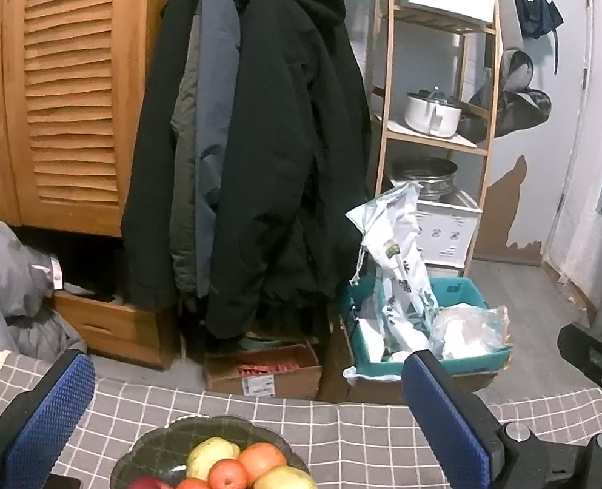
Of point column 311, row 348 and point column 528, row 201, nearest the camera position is point column 311, row 348.
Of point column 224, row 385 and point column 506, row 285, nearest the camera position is point column 224, row 385.
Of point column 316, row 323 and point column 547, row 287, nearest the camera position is point column 316, row 323.
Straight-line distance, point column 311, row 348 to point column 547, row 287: 150 centimeters.
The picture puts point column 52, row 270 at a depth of 86 centimeters.
